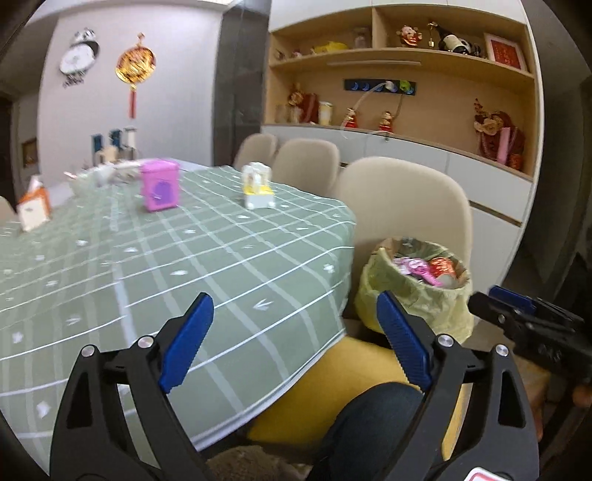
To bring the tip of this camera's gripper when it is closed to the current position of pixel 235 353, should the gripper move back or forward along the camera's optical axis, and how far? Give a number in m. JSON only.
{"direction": "forward", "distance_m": 0.021}

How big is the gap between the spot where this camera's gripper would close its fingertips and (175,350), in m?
0.076

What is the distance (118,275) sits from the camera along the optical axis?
0.205m

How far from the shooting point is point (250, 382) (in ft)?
0.449

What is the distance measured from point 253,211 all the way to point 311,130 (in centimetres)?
98.7

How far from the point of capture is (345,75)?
1201mm

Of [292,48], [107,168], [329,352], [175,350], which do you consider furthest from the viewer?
[292,48]

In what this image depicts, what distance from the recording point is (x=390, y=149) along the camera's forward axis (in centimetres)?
92.7

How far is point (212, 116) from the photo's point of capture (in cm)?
194.4

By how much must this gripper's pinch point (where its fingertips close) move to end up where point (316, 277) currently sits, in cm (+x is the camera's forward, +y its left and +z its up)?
(11.7, -2.5, -1.1)

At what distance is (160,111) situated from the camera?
5.216 feet

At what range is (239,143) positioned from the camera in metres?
1.762

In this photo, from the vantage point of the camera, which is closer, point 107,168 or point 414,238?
point 414,238

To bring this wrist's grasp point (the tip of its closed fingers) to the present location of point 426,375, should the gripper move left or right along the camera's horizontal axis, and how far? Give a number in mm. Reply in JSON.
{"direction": "right", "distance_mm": 45}

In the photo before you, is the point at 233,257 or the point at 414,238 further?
the point at 414,238

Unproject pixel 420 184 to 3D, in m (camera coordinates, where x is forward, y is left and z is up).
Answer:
(0.486, -0.310, 0.126)

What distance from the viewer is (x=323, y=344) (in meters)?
0.208

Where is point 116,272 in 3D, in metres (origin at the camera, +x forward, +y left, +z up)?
(0.209, 0.213, -0.044)

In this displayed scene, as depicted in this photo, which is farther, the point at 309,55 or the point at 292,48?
the point at 292,48

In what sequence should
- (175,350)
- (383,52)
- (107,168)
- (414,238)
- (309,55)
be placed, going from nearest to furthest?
(175,350)
(414,238)
(107,168)
(383,52)
(309,55)

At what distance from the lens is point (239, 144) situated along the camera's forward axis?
5.803 feet

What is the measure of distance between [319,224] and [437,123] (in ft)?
3.599

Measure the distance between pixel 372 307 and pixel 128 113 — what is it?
222.5cm

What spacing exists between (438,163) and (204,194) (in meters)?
0.901

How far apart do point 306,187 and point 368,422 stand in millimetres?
968

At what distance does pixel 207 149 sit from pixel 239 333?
232.4 cm

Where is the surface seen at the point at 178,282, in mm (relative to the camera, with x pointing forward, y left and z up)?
(215, 122, -49)
